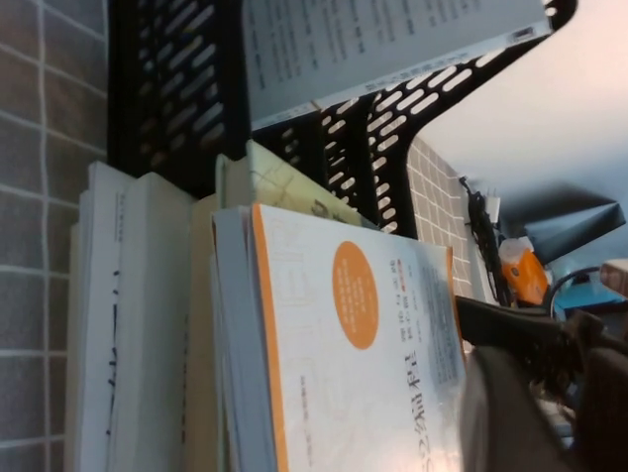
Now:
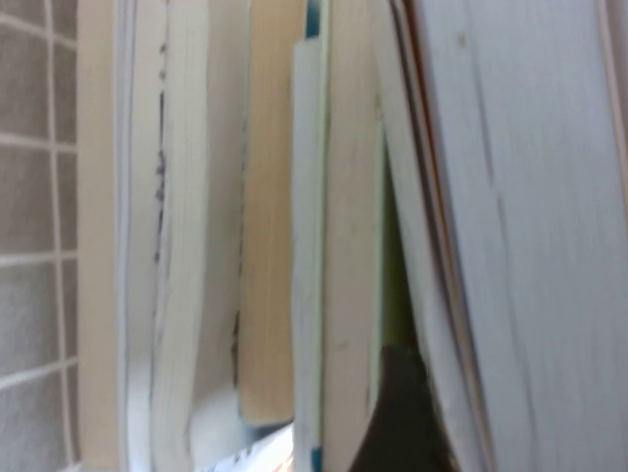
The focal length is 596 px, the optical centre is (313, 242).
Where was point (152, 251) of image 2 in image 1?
[105, 429]
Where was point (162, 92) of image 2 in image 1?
[115, 307]
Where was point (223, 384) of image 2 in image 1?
out of view
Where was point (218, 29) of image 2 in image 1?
[155, 257]
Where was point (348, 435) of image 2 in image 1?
out of view
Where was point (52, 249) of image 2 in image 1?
[41, 433]
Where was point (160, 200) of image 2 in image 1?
[111, 386]
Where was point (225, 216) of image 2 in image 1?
[163, 394]
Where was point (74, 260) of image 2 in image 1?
[60, 441]
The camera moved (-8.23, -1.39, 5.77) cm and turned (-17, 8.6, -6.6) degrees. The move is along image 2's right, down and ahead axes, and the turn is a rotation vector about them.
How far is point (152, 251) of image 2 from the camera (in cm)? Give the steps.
Match in image 1: (105, 429)
Lens distortion: small
Corrected for the turn = (105, 429) rotated by (17, -8.6, 6.6) degrees = (-1, 222)
Shift in x = -1 - 152 = -153 px
Pixels from centre = -1 - 313 = -314 px
Depth = (focal length · move right - pixels from centre · move ahead) / shift = (596 · (-8.23) - (-314) · 5.77) / (-153) = (-4905.08 - (-1811.78)) / (-153) = -3093.3 / (-153) = 20.2 cm
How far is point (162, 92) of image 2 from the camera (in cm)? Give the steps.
Match in image 1: (115, 307)
Lens distortion: small
Corrected for the turn = (115, 307) rotated by (17, -8.6, 6.6) degrees = (8, 96)
Shift in x = 8 - 162 = -154 px
Pixels from centre = 8 - 313 = -305 px
Depth = (focal length · move right - pixels from centre · move ahead) / shift = (596 · (-8.23) - (-305) · 5.77) / (-154) = (-4905.08 - (-1759.85)) / (-154) = -3145.23 / (-154) = 20.4 cm
